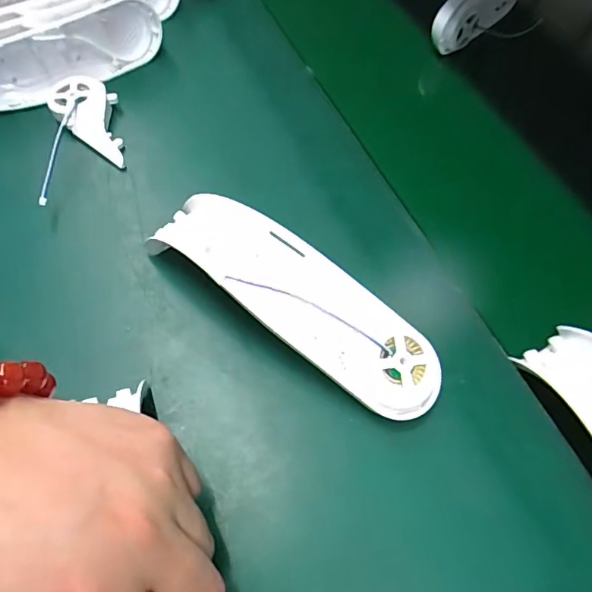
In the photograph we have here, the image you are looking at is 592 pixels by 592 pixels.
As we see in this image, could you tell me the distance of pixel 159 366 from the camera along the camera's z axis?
287mm

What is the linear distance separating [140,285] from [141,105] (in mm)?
173

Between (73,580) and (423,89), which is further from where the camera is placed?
(423,89)

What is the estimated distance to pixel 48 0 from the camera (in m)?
0.38

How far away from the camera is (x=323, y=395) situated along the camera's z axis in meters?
0.27

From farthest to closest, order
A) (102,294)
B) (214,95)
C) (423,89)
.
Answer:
1. (423,89)
2. (214,95)
3. (102,294)

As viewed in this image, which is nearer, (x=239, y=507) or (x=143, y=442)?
(x=143, y=442)

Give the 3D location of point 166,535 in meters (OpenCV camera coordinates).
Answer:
(-0.047, 0.088, 0.176)

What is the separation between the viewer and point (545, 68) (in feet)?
1.55

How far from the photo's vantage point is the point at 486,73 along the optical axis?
472 millimetres

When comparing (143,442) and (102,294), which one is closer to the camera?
(143,442)

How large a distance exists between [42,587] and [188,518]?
0.06m

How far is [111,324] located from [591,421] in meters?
0.28

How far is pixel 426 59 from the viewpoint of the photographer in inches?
17.93

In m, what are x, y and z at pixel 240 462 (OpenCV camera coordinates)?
(-0.030, 0.090, 0.259)

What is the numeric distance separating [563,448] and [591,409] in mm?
26

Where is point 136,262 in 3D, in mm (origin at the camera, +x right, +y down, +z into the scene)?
(-106, -22, 321)

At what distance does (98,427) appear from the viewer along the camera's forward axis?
0.19 metres

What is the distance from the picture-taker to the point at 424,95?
18.64 inches

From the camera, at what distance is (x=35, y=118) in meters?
0.38

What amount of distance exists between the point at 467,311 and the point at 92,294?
0.794ft

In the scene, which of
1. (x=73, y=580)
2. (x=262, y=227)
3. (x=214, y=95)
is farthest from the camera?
(x=214, y=95)

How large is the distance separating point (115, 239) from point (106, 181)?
0.178 feet
